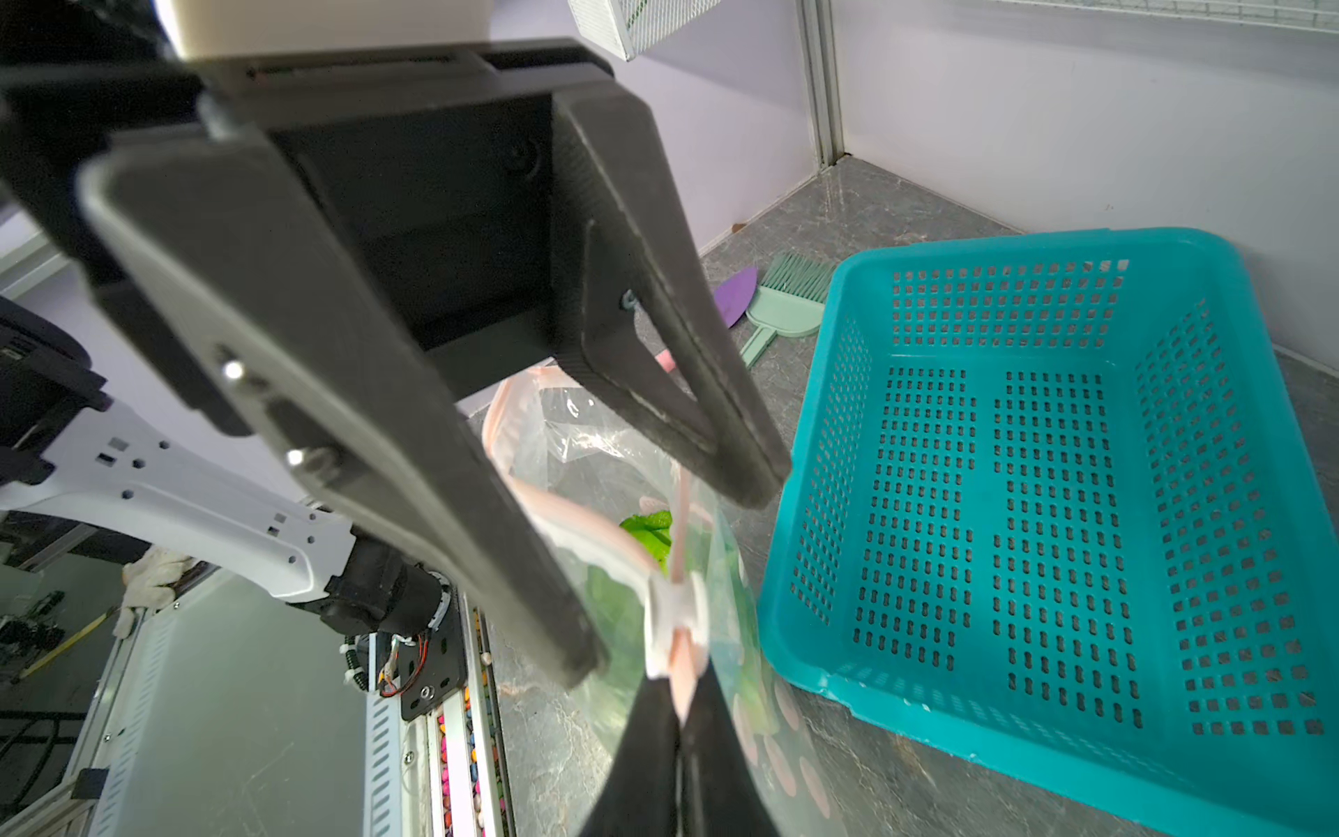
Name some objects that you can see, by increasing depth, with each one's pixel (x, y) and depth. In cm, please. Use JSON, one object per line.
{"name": "teal plastic basket", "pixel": [1053, 516], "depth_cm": 35.9}
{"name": "green dustpan brush", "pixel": [790, 298], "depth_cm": 58.7}

